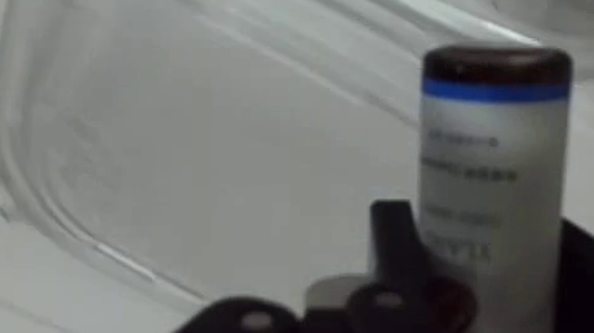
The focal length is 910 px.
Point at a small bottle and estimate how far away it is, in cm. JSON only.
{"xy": [495, 181], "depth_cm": 14.2}
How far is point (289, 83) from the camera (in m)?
0.310
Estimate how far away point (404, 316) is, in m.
0.123
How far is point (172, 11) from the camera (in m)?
0.310
